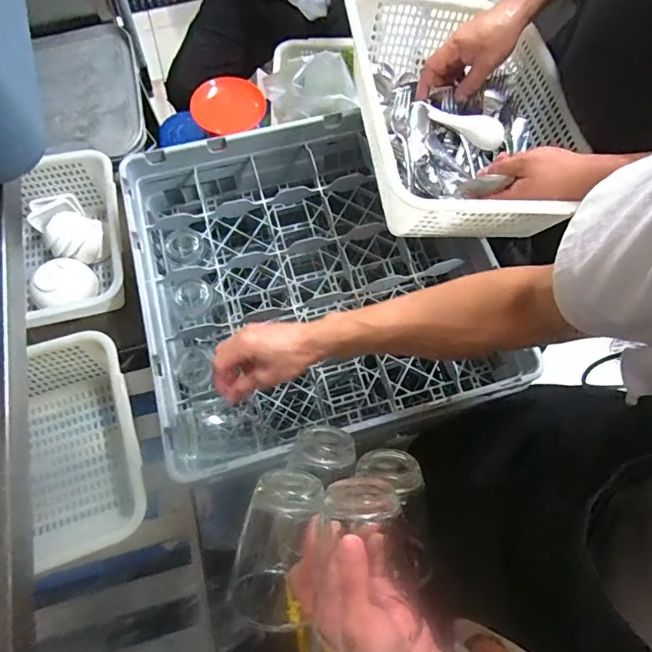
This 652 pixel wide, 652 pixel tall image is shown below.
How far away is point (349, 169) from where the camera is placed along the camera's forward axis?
0.775 meters

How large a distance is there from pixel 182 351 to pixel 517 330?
0.464 m

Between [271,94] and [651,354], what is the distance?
89.8 centimetres

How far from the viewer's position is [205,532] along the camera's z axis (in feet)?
2.664

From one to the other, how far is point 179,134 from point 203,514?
93.2 cm

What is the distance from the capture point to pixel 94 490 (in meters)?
0.684

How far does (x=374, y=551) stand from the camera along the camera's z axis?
36.5 cm

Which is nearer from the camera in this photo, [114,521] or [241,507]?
[114,521]

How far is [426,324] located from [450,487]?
20.6cm

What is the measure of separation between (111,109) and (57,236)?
32.6 cm

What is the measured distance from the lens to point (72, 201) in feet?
2.648

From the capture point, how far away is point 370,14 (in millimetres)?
633

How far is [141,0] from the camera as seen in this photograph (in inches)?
85.92

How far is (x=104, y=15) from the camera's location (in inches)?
37.52

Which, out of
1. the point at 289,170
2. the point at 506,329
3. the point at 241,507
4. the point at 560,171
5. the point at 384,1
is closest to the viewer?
the point at 506,329

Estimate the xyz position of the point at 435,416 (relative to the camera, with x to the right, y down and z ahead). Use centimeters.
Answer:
(14.0, 11.5, 54.9)

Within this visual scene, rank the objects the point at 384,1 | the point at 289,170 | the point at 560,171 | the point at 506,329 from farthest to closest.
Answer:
the point at 289,170
the point at 384,1
the point at 560,171
the point at 506,329

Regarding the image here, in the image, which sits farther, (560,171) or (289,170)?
(289,170)

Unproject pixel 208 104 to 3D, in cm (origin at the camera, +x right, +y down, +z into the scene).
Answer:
(-26.2, -49.6, 96.2)

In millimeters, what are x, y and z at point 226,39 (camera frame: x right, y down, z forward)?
(-262, -753, 1133)

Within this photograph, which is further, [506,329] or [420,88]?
[420,88]

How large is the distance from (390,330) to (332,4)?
947 millimetres

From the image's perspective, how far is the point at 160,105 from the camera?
1569 millimetres
